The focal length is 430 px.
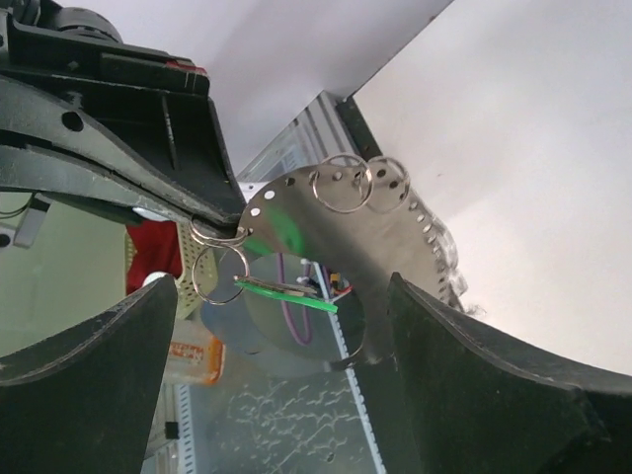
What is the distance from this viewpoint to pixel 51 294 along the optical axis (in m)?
1.28

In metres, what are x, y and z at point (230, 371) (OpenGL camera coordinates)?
(-0.138, -0.218, -0.678)

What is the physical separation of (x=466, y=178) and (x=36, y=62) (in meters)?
0.45

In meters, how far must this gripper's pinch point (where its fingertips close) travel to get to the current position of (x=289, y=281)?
0.01

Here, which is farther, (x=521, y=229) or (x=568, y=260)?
(x=521, y=229)

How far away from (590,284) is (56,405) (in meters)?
0.44

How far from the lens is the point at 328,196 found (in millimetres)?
158

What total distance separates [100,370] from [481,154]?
1.647 ft

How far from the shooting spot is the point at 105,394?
86mm

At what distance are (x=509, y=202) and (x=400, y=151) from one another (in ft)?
0.57

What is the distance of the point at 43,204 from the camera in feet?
2.26

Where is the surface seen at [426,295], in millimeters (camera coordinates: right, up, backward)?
(31, -17, -125)

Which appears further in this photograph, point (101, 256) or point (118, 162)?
point (101, 256)

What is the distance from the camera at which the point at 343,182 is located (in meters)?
0.16

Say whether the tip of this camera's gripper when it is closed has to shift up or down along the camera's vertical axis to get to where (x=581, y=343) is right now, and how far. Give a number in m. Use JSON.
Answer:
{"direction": "down", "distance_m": 0.076}

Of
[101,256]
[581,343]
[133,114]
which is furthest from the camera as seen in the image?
[101,256]

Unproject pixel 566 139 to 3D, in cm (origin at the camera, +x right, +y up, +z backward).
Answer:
(25.4, 9.9, -45.0)

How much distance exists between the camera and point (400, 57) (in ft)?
2.13

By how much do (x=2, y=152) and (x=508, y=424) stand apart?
0.657 feet

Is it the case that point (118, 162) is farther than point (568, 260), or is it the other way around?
point (568, 260)

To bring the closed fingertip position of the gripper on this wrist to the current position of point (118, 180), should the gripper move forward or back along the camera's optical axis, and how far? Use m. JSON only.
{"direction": "forward", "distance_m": 0.022}

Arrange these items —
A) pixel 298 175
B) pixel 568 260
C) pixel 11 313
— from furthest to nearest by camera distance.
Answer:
pixel 11 313 → pixel 568 260 → pixel 298 175

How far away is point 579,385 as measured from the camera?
0.06 meters

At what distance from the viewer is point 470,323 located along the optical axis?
0.10 meters

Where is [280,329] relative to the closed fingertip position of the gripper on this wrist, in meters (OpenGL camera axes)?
(-0.001, -0.020, -0.020)

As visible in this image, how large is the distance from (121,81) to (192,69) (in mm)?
34

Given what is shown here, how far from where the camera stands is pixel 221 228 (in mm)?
165
